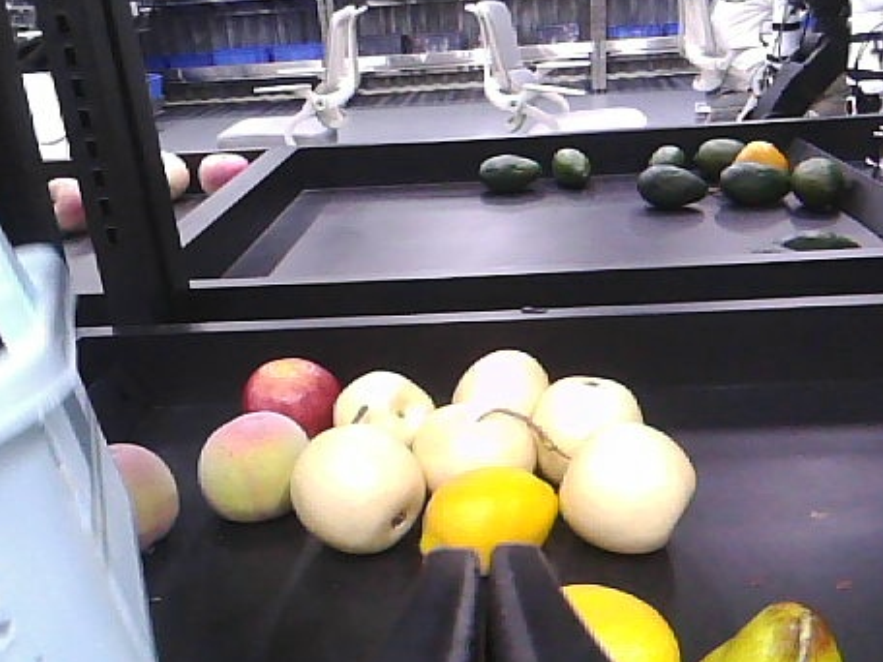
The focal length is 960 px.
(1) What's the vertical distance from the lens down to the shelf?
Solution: 14.1 inches.
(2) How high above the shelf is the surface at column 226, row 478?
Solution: 1.6 inches.
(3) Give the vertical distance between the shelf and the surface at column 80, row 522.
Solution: 7.1 inches.
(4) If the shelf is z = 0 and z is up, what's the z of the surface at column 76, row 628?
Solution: 5.7 inches.
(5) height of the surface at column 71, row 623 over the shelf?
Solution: 5.8 inches.
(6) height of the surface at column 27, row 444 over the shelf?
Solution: 8.5 inches.
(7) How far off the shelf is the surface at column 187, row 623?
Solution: 0.0 inches.
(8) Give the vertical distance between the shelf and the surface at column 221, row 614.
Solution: 0.0 inches.
